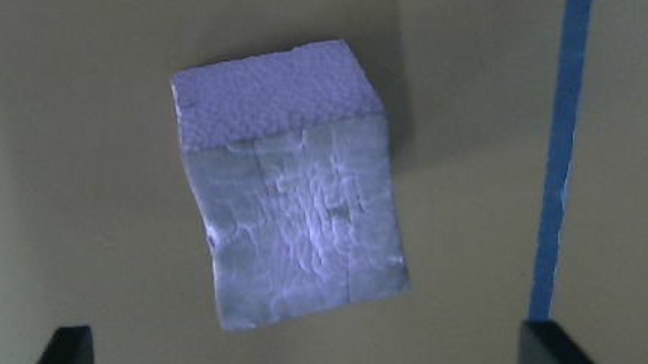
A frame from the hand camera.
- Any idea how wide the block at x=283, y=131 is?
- 5.4 centimetres
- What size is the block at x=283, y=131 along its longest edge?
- 8.1 centimetres
